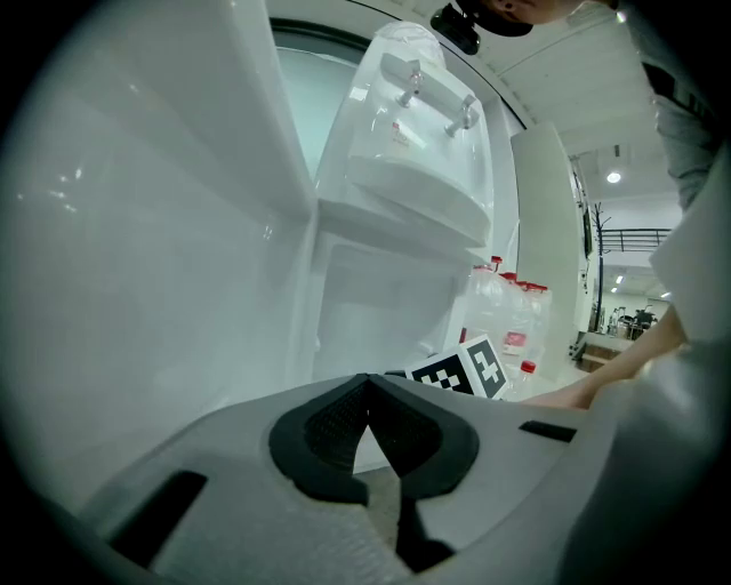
Q1. the depth at pixel (404,336) (centimeters)? No need to be exact. Format: JSON
A1. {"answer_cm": 39}

Q2. depth of pixel (305,314)
In centimeters, please. No need to be exact. Format: JSON
A2. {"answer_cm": 20}

Q3. Please estimate how far pixel (326,384) lies from pixel (433,185). In centimeters, please. No need to be exact. Format: JSON
A3. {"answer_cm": 21}

Q4. Estimate the distance between the camera and pixel (286,271). In centimeters, please. No need to be exact. Format: JSON
A4. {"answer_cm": 15}

Q5. how far is pixel (420,176) from pixel (434,195) in real life
In centimeters, please. No need to be exact. Format: JSON
A5. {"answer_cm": 3}

Q6. Depth-wise, which is further back, pixel (326,384) or pixel (433,185)? Format: JSON
A6. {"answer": "pixel (433,185)"}

Q7. Depth estimate for pixel (434,195), please. In centimeters, please. No need to be exact. Format: JSON
A7. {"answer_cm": 17}

Q8. the depth at pixel (420,176) (centimeters)? No need to be exact. Format: JSON
A8. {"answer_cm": 16}

